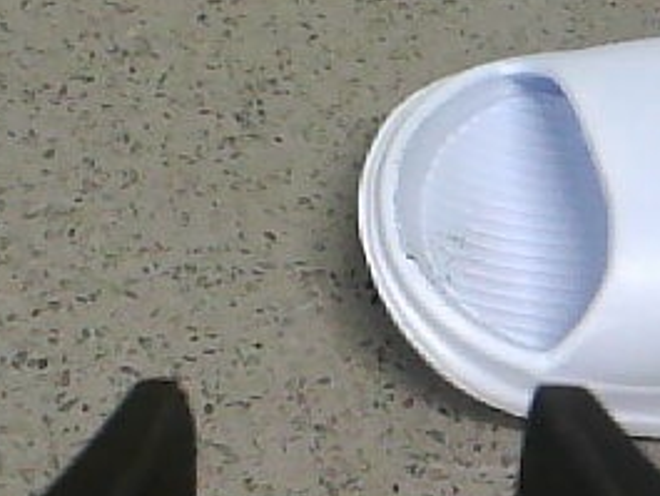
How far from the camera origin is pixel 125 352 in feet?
0.881

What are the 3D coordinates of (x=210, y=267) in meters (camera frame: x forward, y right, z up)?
(0.282, -0.027, -0.004)

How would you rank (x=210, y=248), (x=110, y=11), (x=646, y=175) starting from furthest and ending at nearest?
(x=110, y=11) → (x=210, y=248) → (x=646, y=175)

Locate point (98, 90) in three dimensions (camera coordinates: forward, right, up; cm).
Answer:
(30.3, -5.7, 3.9)

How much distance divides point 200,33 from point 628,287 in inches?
5.22

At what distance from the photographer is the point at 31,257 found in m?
0.277

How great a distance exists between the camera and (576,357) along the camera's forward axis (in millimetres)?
249

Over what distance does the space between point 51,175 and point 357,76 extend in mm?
82

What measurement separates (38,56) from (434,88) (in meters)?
0.100

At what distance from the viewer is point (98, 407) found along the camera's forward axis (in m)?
0.262

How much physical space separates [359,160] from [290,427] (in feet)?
0.236

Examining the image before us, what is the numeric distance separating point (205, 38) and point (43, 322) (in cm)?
8.9

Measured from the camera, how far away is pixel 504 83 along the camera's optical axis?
0.292 meters

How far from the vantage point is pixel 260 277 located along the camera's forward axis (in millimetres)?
282

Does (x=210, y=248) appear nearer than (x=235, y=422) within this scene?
No

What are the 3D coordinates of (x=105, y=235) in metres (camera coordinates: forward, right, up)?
(0.282, -0.051, 0.003)

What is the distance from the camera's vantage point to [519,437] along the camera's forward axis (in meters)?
0.272

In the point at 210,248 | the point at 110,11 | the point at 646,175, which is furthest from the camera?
the point at 110,11

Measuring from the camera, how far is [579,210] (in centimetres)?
27.1

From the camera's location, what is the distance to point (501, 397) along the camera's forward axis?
25.4 centimetres

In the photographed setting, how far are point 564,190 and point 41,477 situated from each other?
0.127 metres
